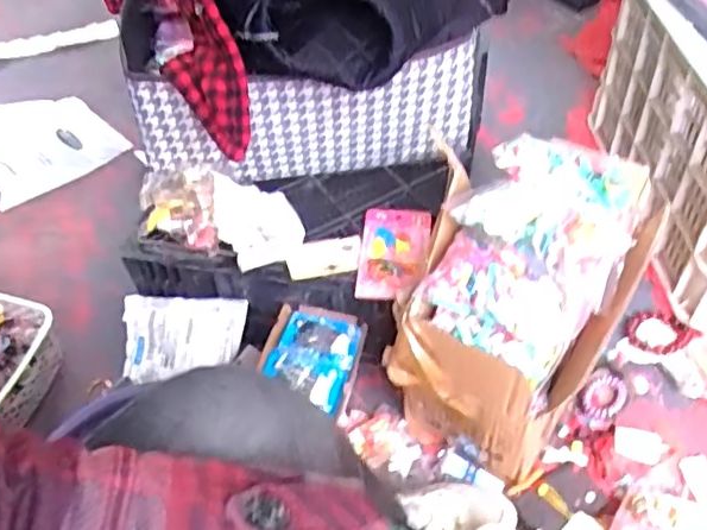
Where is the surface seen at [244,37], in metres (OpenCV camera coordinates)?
(-0.106, -0.221, 0.663)

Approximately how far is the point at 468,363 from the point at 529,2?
1.149 metres

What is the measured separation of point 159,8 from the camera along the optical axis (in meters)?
0.923

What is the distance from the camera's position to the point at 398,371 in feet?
2.291

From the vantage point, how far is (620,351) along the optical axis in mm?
910

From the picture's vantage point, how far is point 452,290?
0.642 meters

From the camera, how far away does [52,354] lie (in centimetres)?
92.5

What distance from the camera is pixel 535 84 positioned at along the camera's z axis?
1586 mm

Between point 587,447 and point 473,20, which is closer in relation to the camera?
point 473,20

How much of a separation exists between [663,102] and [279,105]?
0.547 m

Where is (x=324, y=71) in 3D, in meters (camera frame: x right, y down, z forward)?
(-0.030, -0.200, 0.708)

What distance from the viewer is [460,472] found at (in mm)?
815

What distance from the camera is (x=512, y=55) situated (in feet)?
4.839

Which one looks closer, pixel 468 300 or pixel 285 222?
pixel 468 300

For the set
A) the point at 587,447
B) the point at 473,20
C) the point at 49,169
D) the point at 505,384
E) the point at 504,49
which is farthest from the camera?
the point at 504,49

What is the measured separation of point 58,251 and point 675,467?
937 mm

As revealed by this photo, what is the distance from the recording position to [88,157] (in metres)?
1.242

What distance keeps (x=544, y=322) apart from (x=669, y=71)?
19.38 inches

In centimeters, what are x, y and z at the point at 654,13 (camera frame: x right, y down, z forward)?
(40.8, -34.1, 92.1)

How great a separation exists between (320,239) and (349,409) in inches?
8.81

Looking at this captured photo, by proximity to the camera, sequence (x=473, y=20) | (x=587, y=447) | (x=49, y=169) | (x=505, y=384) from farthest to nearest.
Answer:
(x=49, y=169)
(x=587, y=447)
(x=473, y=20)
(x=505, y=384)

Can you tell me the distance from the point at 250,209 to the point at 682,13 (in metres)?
0.612

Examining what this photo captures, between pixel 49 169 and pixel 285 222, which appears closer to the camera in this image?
pixel 285 222
